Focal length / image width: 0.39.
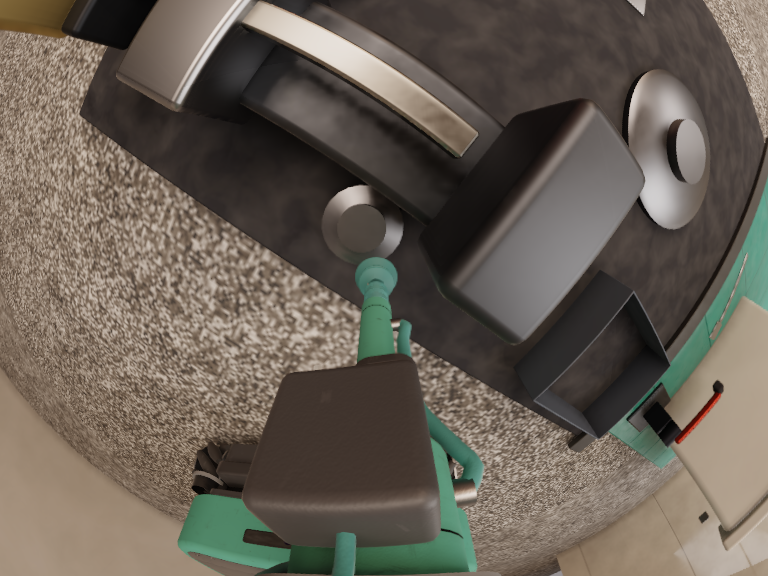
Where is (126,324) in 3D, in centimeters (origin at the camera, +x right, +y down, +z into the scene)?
(-46.1, 6.5, 38.9)

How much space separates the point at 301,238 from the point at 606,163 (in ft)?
0.995

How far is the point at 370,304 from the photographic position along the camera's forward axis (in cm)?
16.9

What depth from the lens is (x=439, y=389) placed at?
0.444m

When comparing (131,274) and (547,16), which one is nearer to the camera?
(547,16)

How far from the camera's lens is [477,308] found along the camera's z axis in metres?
0.167

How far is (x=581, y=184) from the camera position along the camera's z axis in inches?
5.38

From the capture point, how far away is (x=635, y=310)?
333mm

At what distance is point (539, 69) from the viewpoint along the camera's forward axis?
250 millimetres

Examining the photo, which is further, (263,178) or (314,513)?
(263,178)

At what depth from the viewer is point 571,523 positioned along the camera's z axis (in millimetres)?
864

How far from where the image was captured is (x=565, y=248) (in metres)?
0.152

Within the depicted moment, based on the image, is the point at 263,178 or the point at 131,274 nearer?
the point at 263,178

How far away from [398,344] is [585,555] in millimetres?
2344

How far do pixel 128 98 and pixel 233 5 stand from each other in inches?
11.47

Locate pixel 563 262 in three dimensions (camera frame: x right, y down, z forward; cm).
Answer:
(10.8, -1.5, 15.6)

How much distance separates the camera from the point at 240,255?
34.9cm

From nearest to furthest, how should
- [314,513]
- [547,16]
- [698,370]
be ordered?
[314,513], [547,16], [698,370]

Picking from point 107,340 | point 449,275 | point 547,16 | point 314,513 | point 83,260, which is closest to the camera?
point 314,513

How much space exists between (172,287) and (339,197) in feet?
0.949

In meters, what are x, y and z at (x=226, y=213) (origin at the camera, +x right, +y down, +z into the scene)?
(-0.189, -0.089, 0.314)

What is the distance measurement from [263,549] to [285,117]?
0.498 m

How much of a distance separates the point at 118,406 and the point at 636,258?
3.655ft
